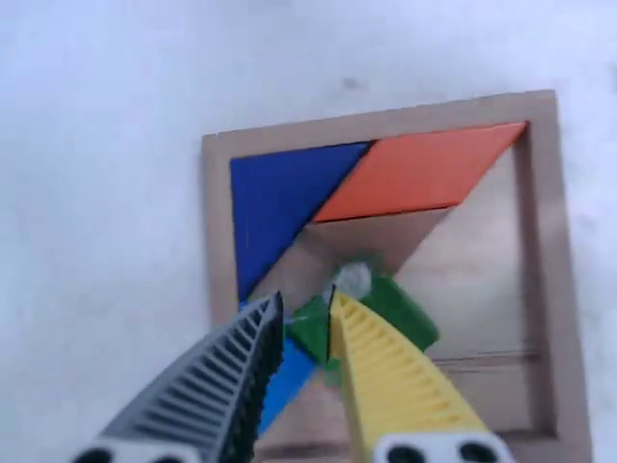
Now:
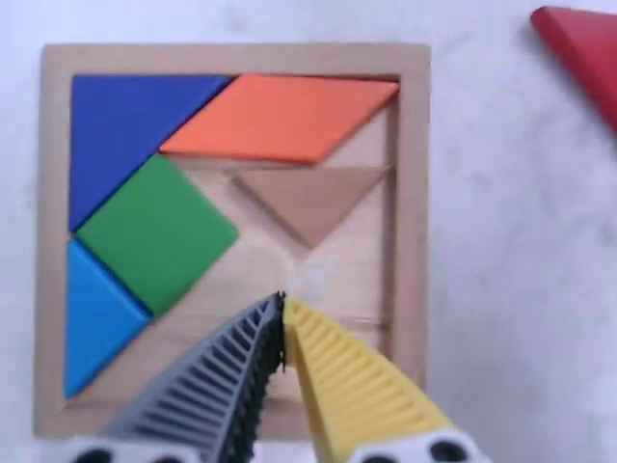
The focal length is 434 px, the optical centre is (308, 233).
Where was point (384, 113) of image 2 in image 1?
[514, 152]
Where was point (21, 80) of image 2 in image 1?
[182, 167]
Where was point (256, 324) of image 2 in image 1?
on the gripper
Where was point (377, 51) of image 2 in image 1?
[504, 101]
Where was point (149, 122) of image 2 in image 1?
[301, 193]
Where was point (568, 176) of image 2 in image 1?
out of view
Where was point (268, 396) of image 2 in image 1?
hidden
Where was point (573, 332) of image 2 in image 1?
out of view
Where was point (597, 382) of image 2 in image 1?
out of view
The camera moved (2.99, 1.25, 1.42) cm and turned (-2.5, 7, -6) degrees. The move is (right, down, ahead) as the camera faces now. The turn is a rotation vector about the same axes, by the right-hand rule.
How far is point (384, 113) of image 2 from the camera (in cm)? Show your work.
Match in image 1: (514, 152)
Lens distortion: small
With the camera's turn undone = (514, 152) rotated by (2.5, -7, 6) degrees = (462, 155)
Shift in x = 462 - 384 = 78 px
Pixels from centre = 462 - 308 = 154 px
Depth = (focal length * move right - pixels from centre * move ahead) / shift = (434 * 2.99 - 154 * 1.42) / 78 = (1297.66 - 218.68) / 78 = 1078.98 / 78 = 13.8 cm
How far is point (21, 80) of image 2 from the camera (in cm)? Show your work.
Match in image 1: (182, 167)
Lens distortion: small
With the camera's turn undone = (182, 167) rotated by (2.5, -7, 6) degrees = (130, 128)
Shift in x = 130 - 21 = 109 px
Pixels from centre = 130 - 308 = -178 px
Depth = (focal length * move right - pixels from centre * move ahead) / shift = (434 * 2.99 - (-178) * 1.42) / 109 = (1297.66 - (-252.76)) / 109 = 1550.42 / 109 = 14.2 cm
